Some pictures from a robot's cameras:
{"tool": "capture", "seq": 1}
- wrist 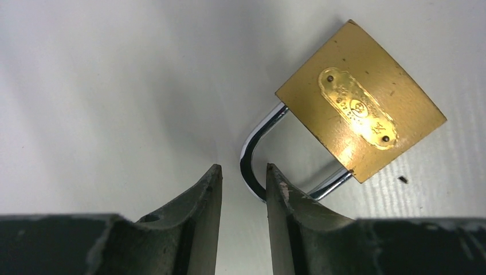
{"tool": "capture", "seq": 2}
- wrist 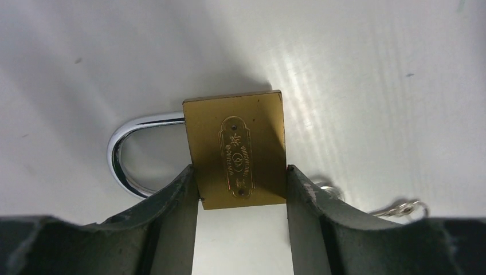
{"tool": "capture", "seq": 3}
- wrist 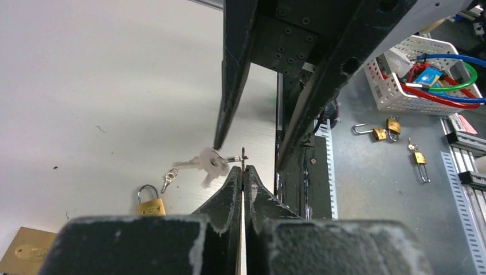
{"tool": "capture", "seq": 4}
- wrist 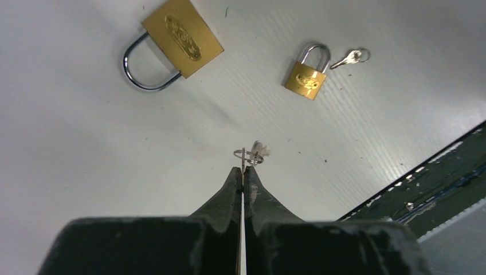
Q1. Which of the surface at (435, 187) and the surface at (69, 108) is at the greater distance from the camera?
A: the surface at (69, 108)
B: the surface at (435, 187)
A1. B

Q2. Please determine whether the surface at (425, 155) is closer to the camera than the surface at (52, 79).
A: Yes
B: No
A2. B

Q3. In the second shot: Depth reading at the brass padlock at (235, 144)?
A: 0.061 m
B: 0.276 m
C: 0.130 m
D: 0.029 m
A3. C

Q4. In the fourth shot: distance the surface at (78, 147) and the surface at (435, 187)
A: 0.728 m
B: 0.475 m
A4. B

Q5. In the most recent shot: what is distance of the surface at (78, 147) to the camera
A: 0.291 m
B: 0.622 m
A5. A

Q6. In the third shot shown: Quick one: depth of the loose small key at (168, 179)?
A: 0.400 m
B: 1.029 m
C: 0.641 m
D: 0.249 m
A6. A

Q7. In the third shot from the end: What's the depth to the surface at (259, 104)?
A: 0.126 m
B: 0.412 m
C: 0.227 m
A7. A

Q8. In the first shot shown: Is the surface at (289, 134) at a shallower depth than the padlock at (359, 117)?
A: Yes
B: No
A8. B

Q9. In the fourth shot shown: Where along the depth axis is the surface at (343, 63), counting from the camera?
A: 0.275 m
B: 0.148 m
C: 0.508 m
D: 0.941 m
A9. A

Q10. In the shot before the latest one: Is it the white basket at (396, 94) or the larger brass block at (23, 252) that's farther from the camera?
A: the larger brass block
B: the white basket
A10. B

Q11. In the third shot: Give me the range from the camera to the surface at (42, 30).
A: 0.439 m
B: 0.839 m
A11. A

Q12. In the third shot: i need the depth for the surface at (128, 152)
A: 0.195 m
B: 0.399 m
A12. B

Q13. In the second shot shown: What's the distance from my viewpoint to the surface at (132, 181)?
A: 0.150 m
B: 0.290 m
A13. A

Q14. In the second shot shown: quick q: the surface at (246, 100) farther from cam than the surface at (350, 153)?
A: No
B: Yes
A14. A

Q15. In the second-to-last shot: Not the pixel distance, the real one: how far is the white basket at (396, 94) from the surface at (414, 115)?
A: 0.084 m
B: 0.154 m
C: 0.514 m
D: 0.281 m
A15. B

